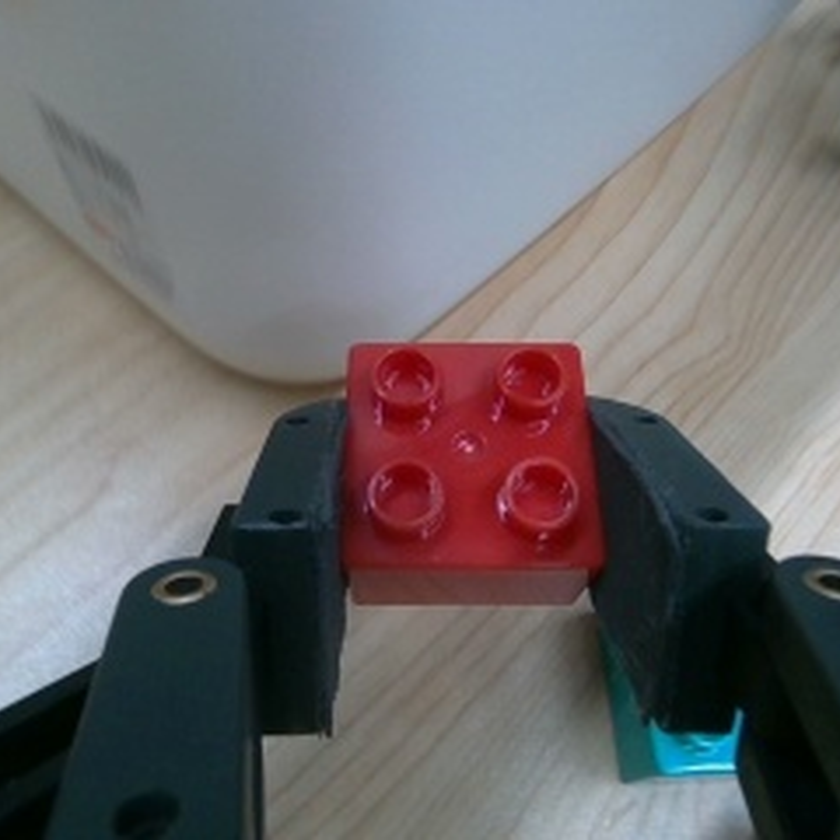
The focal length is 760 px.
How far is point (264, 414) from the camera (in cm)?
16.7
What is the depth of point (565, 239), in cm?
19.8
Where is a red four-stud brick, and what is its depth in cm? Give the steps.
Pixel: (463, 477)
Opposite edges: (474, 344), (474, 603)
Size in pixels = 603 − 344 = 259 px
Real size ≈ 3.4 cm
Depth = focal length × real size ÷ size in pixels = 760 × 3.4 ÷ 259 = 10.0 cm
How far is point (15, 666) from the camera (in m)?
0.139
